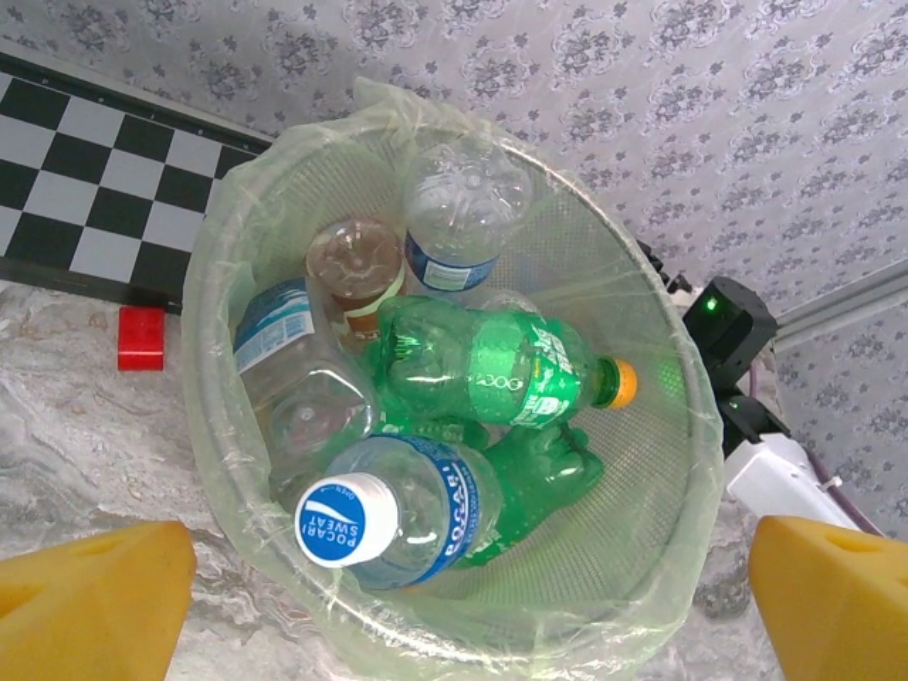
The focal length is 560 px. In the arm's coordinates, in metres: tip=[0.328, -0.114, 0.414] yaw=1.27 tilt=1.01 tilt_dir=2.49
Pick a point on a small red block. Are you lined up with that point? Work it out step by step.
Small red block: pixel (139, 344)
Where the gripper would land if lowered straight down: (301, 588)
Gap right in the image: about -0.090 m
Gap up in the image: about 0.187 m
Image right, in the arm's axes = (cos(yaw), sin(yaw)) = (cos(1.27), sin(1.27)) = (0.296, 0.955)
Image up, in the arm's axes = (-sin(yaw), cos(yaw)) = (-0.955, 0.296)
Move = gap right * image right + gap up * image up = -0.090 * (0.296, 0.955) + 0.187 * (-0.955, 0.296) = (-0.205, -0.031) m
Target = tip + move = (0.328, -0.114) + (-0.205, -0.031) = (0.123, -0.145) m
Distance to move = sqrt((-0.205)^2 + (-0.031)^2) = 0.207 m
Lined up (within 0.02 m)? 0.207 >= 0.02, so no
